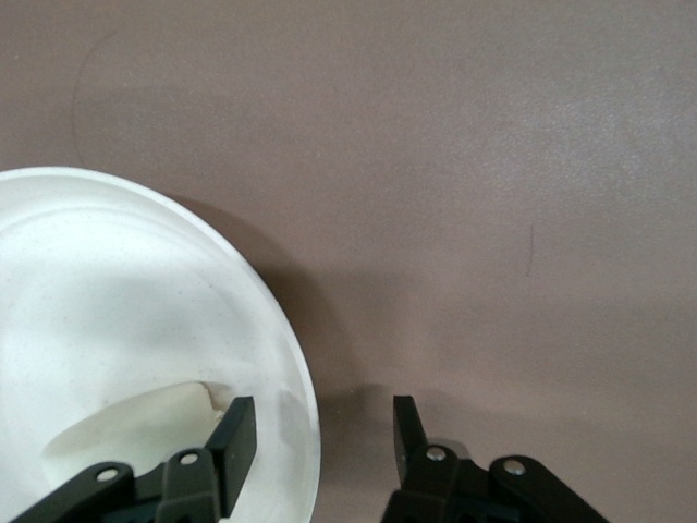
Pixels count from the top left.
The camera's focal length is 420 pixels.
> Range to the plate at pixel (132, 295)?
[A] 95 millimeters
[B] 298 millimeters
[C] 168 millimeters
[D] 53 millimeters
[C]
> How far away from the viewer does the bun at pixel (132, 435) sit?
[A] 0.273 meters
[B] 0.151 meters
[B]
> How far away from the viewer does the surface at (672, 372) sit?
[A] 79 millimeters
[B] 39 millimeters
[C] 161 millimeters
[C]
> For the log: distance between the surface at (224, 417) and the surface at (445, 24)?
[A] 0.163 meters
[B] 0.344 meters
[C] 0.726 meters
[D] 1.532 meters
[A]
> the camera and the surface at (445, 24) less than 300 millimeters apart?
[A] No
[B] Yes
[B]
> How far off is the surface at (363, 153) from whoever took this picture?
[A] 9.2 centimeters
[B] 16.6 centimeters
[B]
